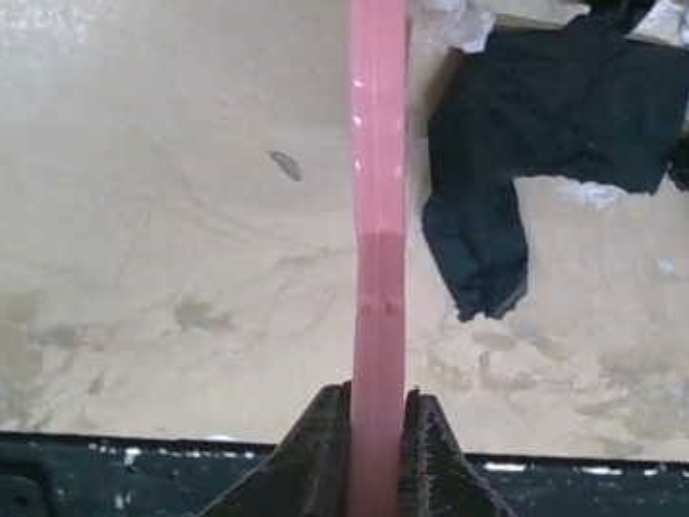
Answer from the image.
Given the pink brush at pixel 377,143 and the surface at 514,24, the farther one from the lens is the surface at 514,24.
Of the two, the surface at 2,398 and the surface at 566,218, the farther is the surface at 2,398.
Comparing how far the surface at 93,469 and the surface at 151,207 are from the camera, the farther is the surface at 93,469.
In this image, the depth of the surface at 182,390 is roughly 14.1 inches.
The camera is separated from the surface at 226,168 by 11.7 inches.
